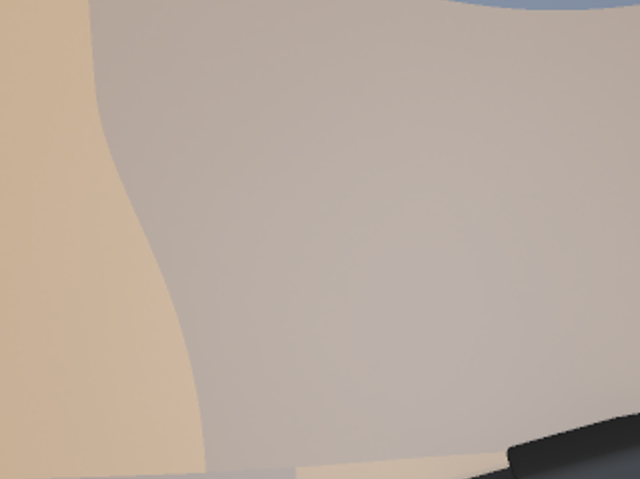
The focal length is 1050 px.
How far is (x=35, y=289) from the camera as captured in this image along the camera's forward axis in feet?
0.440

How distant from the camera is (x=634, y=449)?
0.136 meters

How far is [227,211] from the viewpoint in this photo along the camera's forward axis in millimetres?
132

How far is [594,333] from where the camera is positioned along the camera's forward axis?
0.140m

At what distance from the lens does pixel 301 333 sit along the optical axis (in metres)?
0.138

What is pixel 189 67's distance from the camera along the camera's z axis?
12.5 cm

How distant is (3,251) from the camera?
0.434ft

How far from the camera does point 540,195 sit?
0.435ft

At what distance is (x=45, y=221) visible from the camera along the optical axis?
131mm
